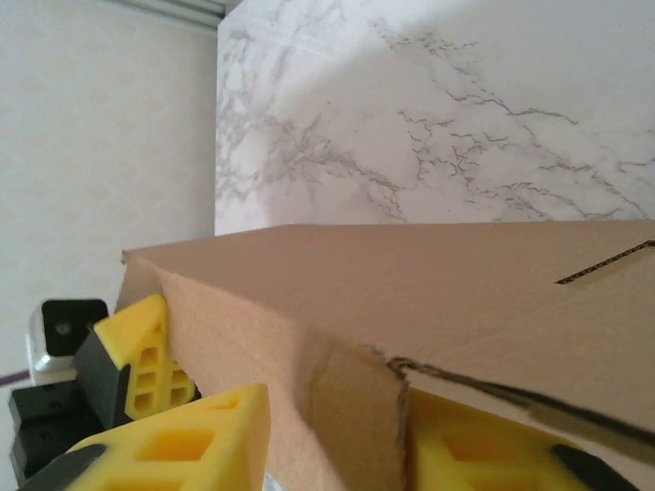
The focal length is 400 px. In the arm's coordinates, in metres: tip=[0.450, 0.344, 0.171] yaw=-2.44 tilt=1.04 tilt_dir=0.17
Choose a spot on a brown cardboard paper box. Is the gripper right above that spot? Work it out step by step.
Brown cardboard paper box: pixel (335, 316)
Going straight down, the gripper lands at: (329, 404)
Gap right in the picture ≈ 0.000 m
Gap up in the picture ≈ 0.021 m
Picture right, in the arm's axes = (cos(yaw), sin(yaw)) = (cos(-2.44), sin(-2.44)) = (-0.764, -0.645)
Picture up, in the arm's axes = (-sin(yaw), cos(yaw)) = (0.645, -0.764)
Move = gap right × picture right + gap up × picture up = 0.000 × (-0.764, -0.645) + 0.021 × (0.645, -0.764) = (0.014, -0.016) m
Goal = tip + move = (0.450, 0.344) + (0.014, -0.016) = (0.464, 0.328) m
Distance to move = √(0.014² + (-0.016)²) = 0.021 m
Lined up (within 0.02 m)? 0.021 ≥ 0.02, so no
